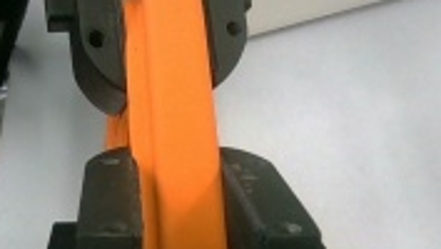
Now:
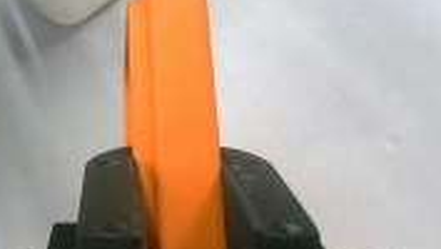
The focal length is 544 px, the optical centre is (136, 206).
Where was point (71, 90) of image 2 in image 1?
hidden
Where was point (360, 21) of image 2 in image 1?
out of view
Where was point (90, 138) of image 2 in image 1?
hidden
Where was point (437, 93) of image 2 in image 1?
out of view
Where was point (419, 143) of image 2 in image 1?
out of view
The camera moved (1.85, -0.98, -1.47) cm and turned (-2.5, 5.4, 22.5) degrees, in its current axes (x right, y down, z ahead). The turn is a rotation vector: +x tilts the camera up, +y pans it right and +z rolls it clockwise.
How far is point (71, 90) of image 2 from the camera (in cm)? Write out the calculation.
Match in image 1: hidden, so can't triangulate
Depth ~ 32.4 cm
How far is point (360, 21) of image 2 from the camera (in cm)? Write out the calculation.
Match in image 1: out of view, so can't triangulate
Depth ~ 26.2 cm
